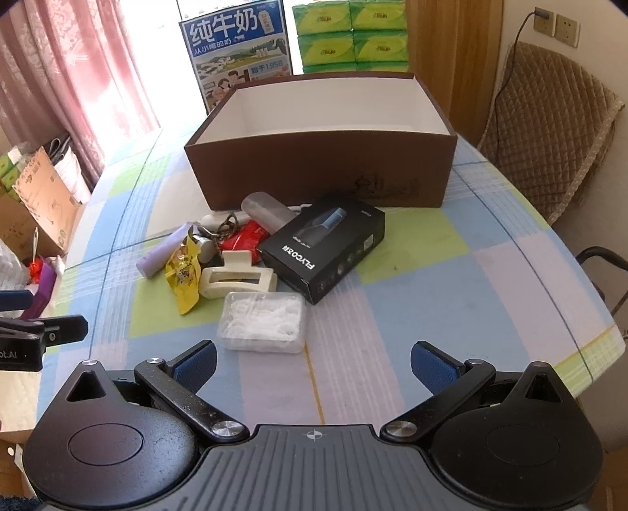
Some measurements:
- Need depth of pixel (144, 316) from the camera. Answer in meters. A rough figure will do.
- 0.33 meters
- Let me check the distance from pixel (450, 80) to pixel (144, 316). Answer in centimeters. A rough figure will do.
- 105 centimeters
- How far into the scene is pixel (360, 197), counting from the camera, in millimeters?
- 395 millimeters
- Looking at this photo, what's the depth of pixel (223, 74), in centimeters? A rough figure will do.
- 55 centimeters
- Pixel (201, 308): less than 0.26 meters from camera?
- No
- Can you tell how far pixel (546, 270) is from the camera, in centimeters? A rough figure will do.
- 30 centimeters
